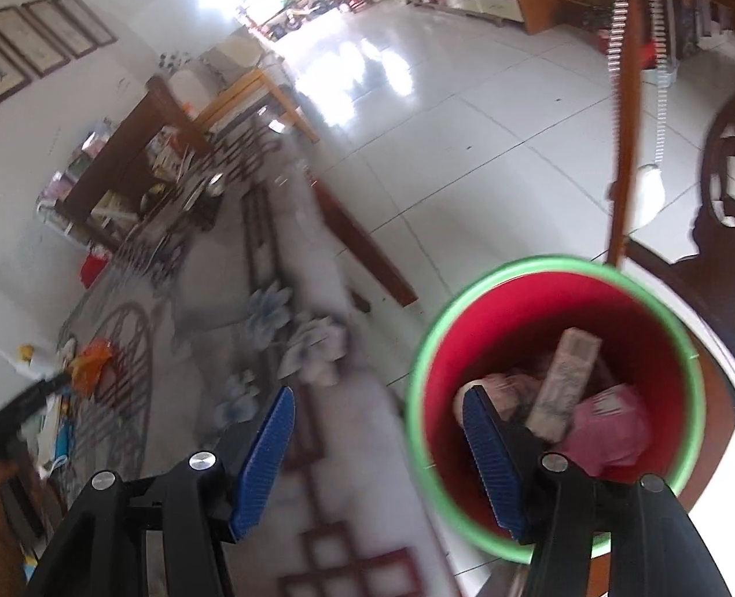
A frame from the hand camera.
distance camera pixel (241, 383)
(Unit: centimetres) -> 28.1
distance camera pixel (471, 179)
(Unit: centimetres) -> 125.4
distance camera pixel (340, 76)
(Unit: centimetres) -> 237.6
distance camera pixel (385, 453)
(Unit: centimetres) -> 21.2
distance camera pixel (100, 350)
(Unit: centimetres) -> 44.6
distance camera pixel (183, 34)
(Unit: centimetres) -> 236.2
